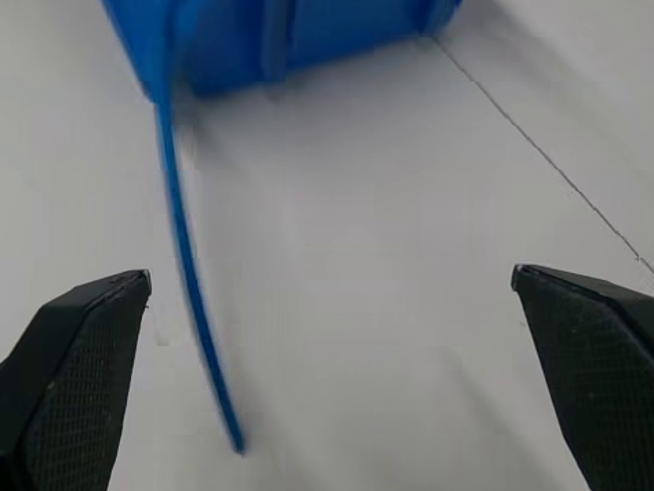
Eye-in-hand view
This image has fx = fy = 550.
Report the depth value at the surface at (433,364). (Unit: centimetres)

about 18.3 cm

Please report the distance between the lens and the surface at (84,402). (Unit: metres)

about 0.069 m

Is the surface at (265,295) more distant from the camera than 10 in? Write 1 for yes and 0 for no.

0

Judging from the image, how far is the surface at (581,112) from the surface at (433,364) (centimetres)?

about 16.1 cm

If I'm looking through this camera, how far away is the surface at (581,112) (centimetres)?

about 27.0 cm

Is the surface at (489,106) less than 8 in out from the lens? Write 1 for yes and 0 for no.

0

